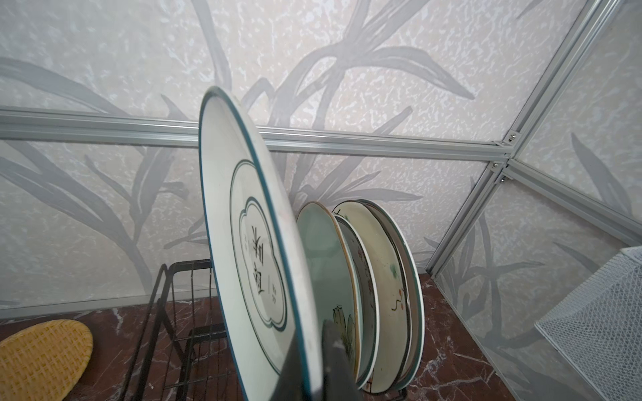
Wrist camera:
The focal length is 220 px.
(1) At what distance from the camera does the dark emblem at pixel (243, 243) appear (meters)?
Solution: ~0.188 m.
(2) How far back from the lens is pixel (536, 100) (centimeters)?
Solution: ~46.2 cm.
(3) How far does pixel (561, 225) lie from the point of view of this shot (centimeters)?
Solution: ~44.9 cm.
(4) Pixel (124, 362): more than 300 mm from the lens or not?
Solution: Yes.
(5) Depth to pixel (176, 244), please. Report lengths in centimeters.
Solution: ~49.6 cm.
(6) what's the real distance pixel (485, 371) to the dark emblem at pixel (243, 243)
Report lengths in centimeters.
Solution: ~64.3 cm.
